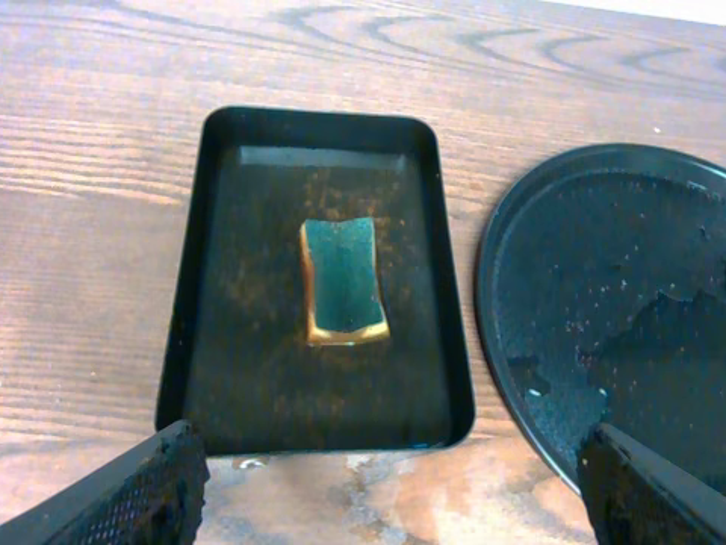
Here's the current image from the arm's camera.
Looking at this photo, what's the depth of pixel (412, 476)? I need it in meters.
0.311 m

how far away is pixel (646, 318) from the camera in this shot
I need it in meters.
0.381 m

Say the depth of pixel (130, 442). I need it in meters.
0.306 m

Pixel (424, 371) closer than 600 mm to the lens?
yes

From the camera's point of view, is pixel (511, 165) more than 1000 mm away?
no

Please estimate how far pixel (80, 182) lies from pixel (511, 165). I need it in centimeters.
36.2 cm

